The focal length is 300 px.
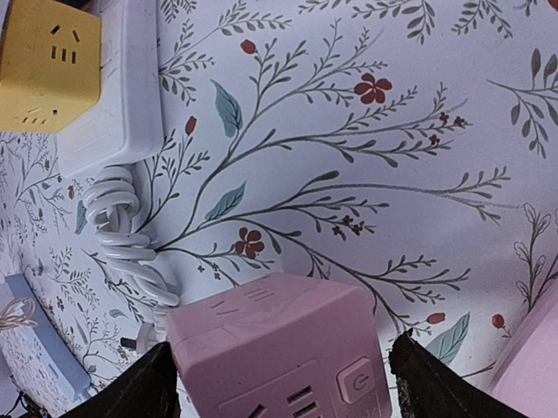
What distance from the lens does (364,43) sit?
0.111 m

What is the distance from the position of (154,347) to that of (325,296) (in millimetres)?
59

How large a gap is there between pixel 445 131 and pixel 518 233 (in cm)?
5.3

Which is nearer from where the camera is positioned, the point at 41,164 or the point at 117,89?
the point at 117,89

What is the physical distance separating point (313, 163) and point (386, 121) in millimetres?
36

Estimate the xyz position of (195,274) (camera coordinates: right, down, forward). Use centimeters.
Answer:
(-4.7, 3.7, 15.7)

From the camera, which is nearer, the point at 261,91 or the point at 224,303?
the point at 224,303

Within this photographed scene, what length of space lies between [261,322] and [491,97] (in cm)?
12.0

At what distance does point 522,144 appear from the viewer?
0.092 m

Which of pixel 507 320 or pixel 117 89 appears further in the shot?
pixel 117 89

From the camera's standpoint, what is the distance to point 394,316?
120 millimetres

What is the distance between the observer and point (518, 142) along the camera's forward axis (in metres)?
0.092

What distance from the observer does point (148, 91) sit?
140mm

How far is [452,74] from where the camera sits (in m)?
0.099

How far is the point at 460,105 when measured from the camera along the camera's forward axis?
10.0 cm

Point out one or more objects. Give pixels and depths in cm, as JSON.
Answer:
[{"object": "pink cube socket", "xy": [279, 340], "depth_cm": 7.2}]

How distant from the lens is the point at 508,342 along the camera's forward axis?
0.100m

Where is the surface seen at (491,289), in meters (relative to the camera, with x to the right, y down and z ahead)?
(0.091, 0.035, 0.103)
